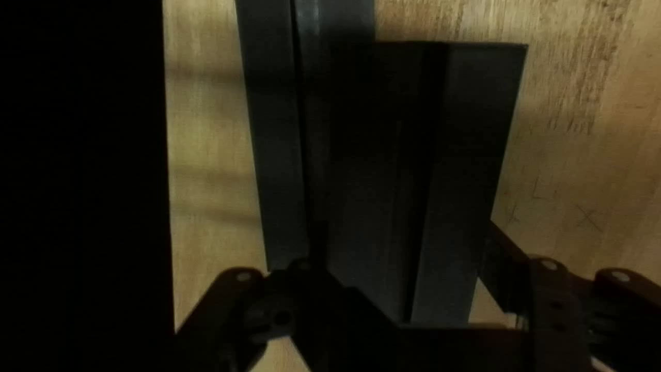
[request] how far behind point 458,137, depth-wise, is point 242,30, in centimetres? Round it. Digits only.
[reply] 4
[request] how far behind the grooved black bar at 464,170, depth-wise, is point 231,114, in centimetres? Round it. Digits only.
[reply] 7
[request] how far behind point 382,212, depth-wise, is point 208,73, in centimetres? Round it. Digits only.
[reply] 5
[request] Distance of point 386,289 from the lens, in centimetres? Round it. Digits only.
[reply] 16
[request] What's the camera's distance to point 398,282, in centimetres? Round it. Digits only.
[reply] 15
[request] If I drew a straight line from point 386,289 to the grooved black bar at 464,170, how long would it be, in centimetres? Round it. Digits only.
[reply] 6
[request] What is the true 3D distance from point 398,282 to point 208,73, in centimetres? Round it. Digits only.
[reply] 14
